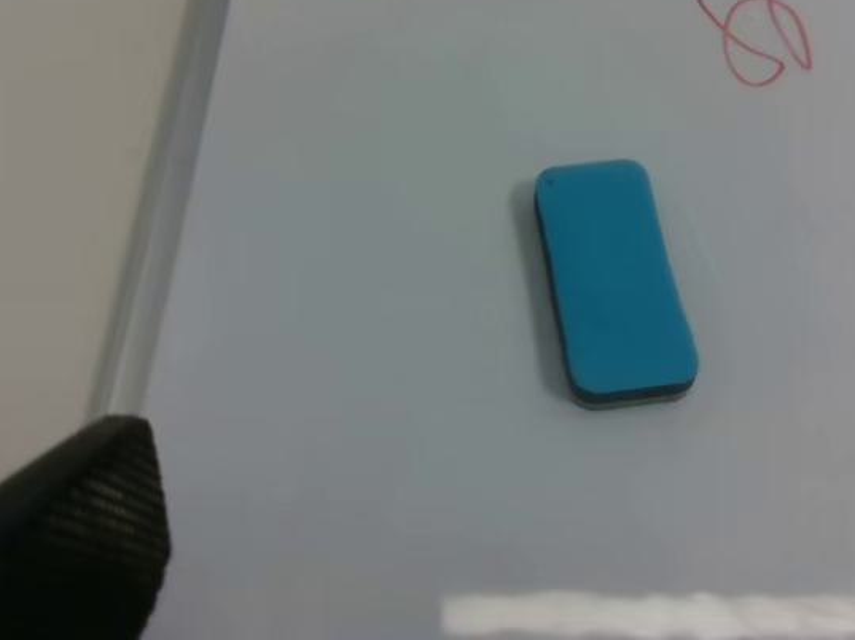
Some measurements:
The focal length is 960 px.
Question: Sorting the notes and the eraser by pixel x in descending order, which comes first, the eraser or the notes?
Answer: The notes

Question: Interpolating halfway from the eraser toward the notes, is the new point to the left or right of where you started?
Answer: Right

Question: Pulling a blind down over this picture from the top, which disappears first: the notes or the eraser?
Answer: The notes

